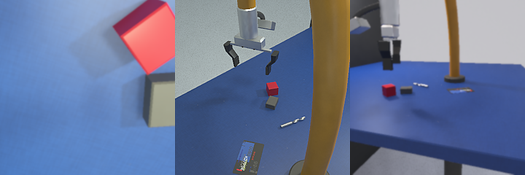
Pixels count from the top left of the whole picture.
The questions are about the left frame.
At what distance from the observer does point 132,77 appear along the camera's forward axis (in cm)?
21.0

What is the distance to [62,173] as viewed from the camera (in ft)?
0.801

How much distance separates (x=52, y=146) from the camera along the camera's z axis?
0.757 feet

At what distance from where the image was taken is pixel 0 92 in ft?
0.674

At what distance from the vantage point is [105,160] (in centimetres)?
24.2

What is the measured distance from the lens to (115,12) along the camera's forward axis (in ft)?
0.618

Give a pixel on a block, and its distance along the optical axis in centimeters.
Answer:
(152, 34), 16.4 centimeters

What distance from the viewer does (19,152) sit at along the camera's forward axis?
0.757 feet
